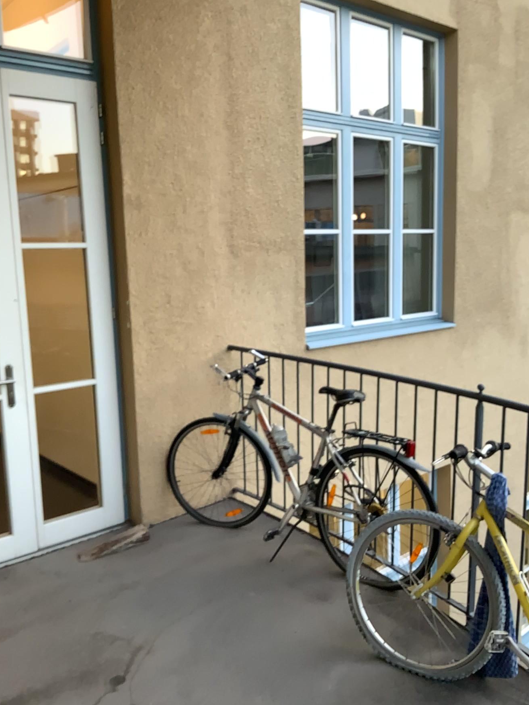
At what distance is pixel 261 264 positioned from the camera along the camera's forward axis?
14.2ft

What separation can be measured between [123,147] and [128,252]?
0.58m

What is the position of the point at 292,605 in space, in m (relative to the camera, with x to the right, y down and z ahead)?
(0.12, 1.16, 2.97)

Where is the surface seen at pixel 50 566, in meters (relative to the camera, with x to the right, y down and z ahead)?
(-1.14, 1.14, 3.47)

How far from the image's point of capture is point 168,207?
12.6 ft

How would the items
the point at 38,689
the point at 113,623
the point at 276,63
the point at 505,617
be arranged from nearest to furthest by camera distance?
the point at 505,617
the point at 38,689
the point at 113,623
the point at 276,63

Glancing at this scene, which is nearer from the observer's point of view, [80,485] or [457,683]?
[457,683]

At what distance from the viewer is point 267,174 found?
4.28m

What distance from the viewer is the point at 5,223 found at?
335 cm

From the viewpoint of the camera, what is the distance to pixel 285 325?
14.7ft

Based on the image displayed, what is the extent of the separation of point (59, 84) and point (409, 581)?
9.92ft

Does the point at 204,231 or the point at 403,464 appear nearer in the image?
the point at 403,464

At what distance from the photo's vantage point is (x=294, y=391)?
169 inches

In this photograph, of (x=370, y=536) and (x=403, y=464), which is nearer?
(x=370, y=536)

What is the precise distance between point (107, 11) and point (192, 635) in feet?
10.4

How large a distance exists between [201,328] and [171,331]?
21 centimetres

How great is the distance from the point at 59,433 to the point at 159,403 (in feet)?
3.29

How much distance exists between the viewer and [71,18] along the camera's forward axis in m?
4.09

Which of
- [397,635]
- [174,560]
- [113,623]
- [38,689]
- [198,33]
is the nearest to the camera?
[38,689]

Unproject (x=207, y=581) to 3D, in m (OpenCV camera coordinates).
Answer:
(-0.28, 1.14, 3.24)

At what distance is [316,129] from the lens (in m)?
4.78

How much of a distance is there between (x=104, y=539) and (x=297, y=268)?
215cm

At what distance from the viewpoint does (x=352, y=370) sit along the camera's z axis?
318cm
